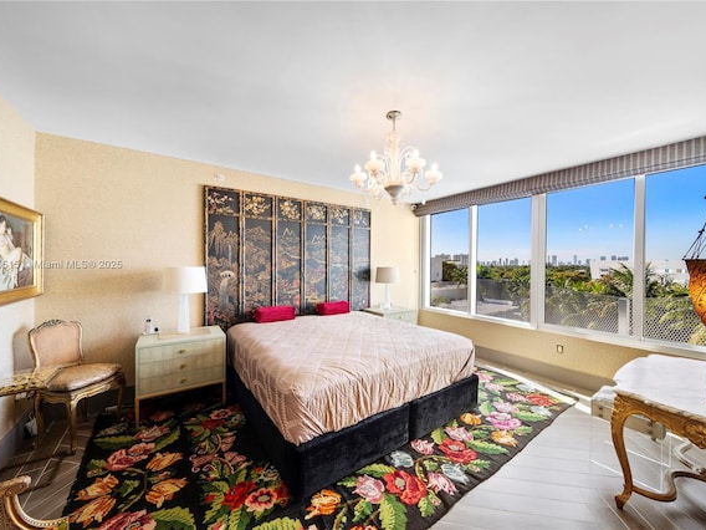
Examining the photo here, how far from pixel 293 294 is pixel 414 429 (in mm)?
2372

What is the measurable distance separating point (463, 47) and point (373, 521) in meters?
2.68

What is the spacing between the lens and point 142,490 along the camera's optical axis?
5.98 ft

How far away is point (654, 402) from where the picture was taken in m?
1.45

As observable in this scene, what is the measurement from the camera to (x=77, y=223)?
109 inches

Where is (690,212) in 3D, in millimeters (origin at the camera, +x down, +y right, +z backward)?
(-527, 3399, -2715)

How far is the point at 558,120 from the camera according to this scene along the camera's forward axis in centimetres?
225

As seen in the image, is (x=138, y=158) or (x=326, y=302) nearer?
(x=138, y=158)

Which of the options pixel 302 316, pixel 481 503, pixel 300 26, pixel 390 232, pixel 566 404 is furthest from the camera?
pixel 390 232

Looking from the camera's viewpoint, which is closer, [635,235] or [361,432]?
[361,432]

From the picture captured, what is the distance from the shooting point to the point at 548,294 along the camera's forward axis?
3.76m

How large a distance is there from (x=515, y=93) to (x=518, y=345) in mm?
3276

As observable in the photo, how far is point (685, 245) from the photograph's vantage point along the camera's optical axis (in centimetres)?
273

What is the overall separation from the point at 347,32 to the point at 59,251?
316 centimetres

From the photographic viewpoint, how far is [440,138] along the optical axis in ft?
8.64

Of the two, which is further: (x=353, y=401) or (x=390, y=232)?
(x=390, y=232)

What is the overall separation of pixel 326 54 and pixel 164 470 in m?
2.90

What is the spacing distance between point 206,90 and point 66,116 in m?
1.38

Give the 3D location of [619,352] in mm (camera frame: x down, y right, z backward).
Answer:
(958, 2917, -2969)

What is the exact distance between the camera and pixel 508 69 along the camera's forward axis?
167 centimetres

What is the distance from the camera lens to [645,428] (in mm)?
2079

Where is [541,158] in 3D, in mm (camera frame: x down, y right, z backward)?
(-1189, 2126, -3087)

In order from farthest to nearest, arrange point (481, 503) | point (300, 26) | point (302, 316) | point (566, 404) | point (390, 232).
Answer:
point (390, 232)
point (302, 316)
point (566, 404)
point (481, 503)
point (300, 26)
